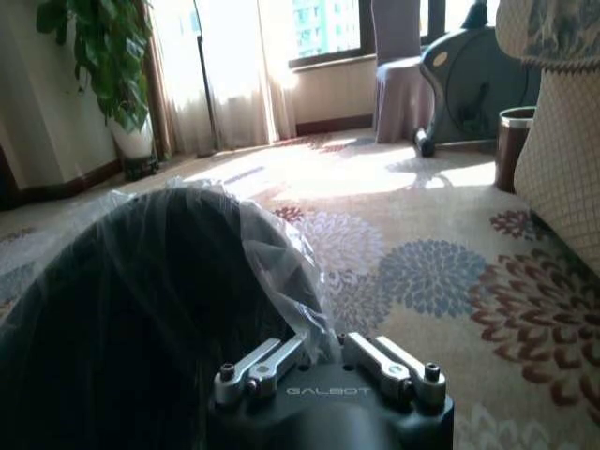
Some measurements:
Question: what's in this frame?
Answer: A gripper next to a black bin-like object with a clear plastic liner, in a sunlit room with a floral carpet, a potted plant, curtains and some covered furniture.

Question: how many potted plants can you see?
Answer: There is one potted plant.

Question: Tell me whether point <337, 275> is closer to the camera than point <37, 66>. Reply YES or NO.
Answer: YES

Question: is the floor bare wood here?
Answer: No, it's covered with a floral patterned carpet.

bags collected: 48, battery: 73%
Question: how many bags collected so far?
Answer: 48 bags

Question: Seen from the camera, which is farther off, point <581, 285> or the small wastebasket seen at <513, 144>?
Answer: the small wastebasket seen at <513, 144>

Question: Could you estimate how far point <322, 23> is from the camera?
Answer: Around 2.90 m.

